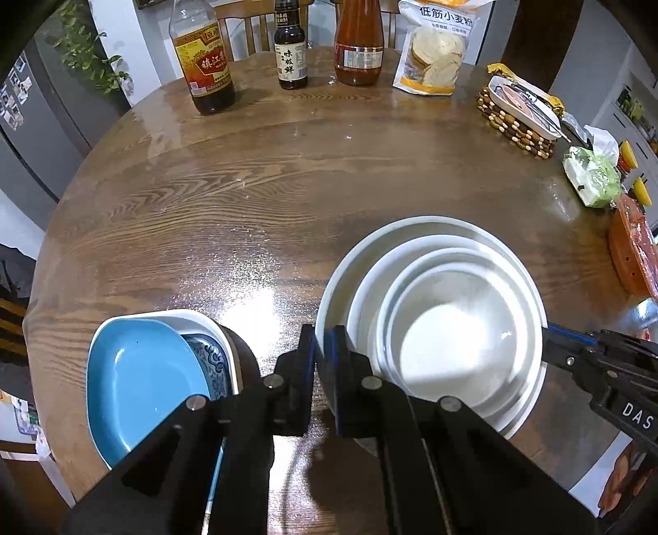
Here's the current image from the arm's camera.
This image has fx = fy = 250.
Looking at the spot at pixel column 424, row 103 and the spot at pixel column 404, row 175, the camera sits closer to the spot at pixel column 404, row 175.
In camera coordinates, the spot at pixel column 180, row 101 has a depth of 323 millimetres.
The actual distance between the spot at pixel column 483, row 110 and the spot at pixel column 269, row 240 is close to 395 millimetres.
